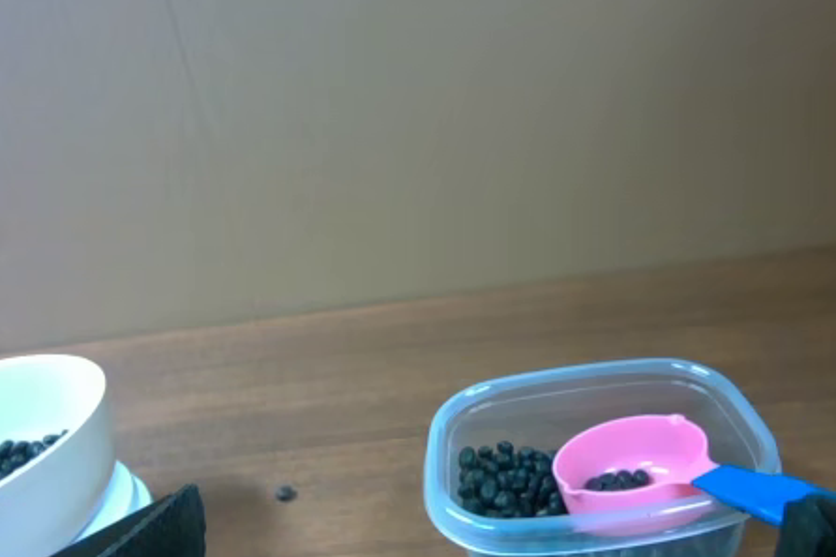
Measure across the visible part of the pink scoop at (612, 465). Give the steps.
True size ≈ 7.7 cm
Endpoints: (556, 475), (707, 449)
Apparent size = √((707 − 556)² + (475 − 449)²) = 153 px
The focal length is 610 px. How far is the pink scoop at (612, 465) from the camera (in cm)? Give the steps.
Depth = focal length × true size ÷ apparent size = 610 × 7.7 ÷ 153 = 30.7 cm
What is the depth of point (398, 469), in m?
0.40
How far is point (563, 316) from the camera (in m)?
0.56
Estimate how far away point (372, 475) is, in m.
0.39
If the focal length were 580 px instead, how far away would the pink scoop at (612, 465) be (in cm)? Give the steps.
Depth = focal length × true size ÷ apparent size = 580 × 7.7 ÷ 153 = 29.2 cm
